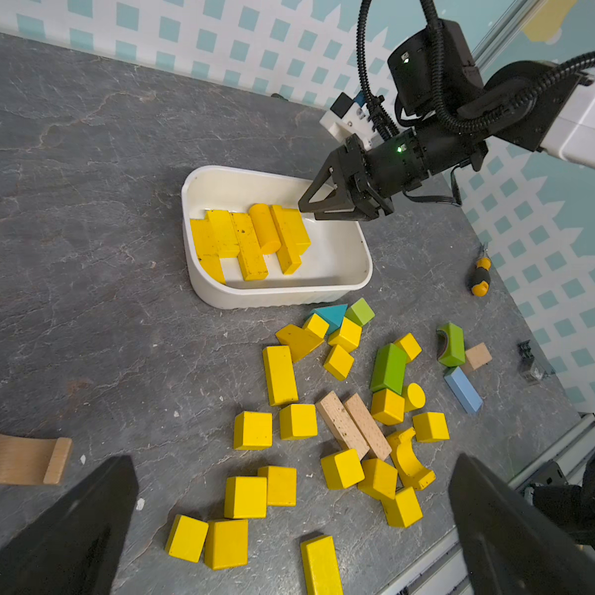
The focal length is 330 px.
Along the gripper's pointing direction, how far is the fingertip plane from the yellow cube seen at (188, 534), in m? 0.092m.
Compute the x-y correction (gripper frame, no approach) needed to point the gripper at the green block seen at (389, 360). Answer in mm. Shift 134mm right and 188mm down.
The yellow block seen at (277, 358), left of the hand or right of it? The yellow block seen at (277, 358)? left.
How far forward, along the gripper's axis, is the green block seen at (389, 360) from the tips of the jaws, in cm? 28.9cm along the approach axis.
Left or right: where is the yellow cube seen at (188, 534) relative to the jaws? That's left.
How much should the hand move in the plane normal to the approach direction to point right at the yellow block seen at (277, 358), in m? Move 0.013m left and 0.150m down.
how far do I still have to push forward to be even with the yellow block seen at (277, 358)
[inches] Estimated 9.7in.
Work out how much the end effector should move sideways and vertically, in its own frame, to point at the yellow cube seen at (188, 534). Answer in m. You'd move 0.081m left and 0.195m down.
